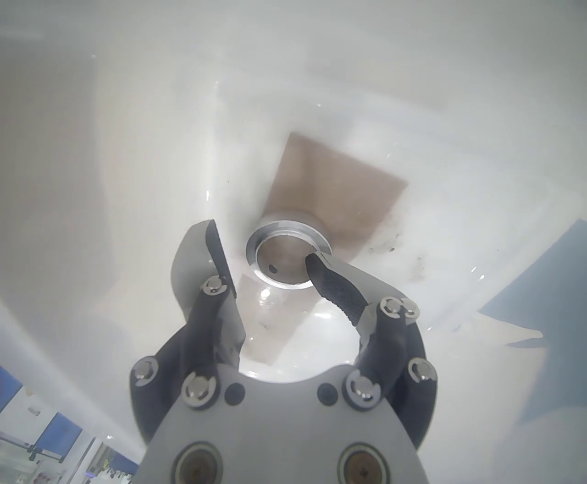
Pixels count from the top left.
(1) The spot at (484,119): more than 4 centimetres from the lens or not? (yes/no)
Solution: Yes
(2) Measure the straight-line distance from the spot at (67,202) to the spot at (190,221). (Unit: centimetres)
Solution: 9.7 centimetres
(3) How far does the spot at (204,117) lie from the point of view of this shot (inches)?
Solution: 4.0 inches
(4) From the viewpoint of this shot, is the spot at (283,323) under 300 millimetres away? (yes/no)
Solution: Yes
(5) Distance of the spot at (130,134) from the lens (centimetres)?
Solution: 11.4 centimetres
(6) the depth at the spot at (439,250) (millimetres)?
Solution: 122 millimetres
